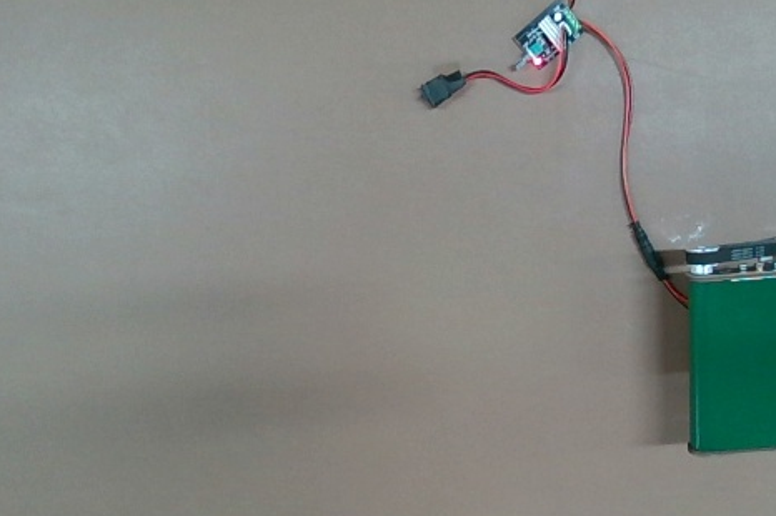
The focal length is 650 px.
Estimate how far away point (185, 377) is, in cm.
61.0
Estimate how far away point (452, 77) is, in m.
0.551
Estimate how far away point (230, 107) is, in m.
0.562
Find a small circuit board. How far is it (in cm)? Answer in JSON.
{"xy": [553, 29], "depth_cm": 54.2}
